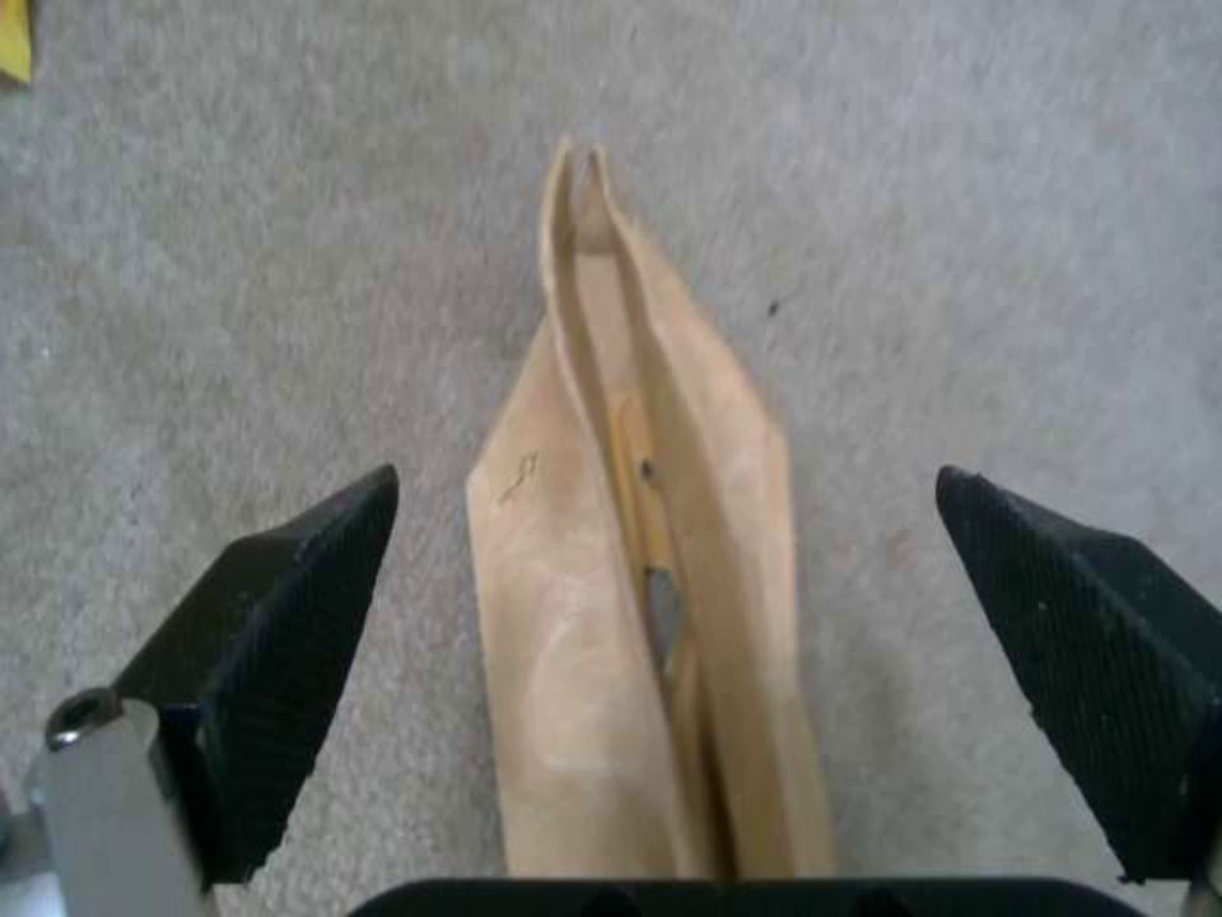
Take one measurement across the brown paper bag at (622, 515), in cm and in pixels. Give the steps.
Real size ≈ 11.6 cm
Edges: (471, 532), (790, 498)
Size in the image = √((790 - 471)² + (532 - 498)²) = 321 px
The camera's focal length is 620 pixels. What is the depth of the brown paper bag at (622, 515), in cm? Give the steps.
Distance from the camera = focal length · real size / size in the image = 620 · 11.6 / 321 = 22.4 cm
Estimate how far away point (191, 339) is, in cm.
19.5
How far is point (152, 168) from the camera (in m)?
0.208
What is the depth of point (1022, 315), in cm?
29.9
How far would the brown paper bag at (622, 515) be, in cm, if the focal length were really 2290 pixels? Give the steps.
Distance from the camera = focal length · real size / size in the image = 2290 · 11.6 / 321 = 82.8 cm
